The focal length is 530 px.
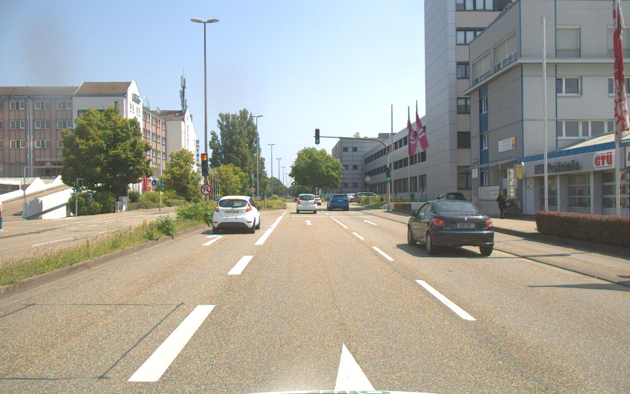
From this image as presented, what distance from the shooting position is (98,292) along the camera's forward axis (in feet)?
27.2

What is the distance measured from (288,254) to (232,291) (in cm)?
510

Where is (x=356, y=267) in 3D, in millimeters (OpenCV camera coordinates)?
(765, 1473, 11135)

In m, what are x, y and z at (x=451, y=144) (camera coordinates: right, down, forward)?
(12.99, -4.66, 52.48)

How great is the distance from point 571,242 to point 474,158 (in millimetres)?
31177

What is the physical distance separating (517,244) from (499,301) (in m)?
8.88

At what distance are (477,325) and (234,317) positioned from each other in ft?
9.75

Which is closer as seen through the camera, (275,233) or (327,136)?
(275,233)

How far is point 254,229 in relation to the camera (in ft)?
70.3

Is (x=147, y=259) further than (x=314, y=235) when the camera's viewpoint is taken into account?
No

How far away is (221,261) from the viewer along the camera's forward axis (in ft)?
40.1

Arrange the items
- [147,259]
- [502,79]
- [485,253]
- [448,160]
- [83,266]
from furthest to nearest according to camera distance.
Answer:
[448,160]
[502,79]
[485,253]
[147,259]
[83,266]

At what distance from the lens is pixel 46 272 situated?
9425 mm

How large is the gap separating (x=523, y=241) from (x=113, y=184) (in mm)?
46419

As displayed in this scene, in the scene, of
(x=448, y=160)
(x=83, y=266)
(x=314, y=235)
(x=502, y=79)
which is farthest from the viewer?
(x=448, y=160)

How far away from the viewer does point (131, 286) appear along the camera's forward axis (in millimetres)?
8775

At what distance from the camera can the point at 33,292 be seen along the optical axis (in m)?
8.24

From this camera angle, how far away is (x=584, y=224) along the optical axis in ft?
49.0

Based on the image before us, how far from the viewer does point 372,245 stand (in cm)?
1589

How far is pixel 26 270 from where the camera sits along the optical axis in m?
9.25

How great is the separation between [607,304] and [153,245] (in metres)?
12.2

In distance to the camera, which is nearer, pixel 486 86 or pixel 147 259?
pixel 147 259

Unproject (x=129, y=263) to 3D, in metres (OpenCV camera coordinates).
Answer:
(-4.27, 1.49, 11.90)
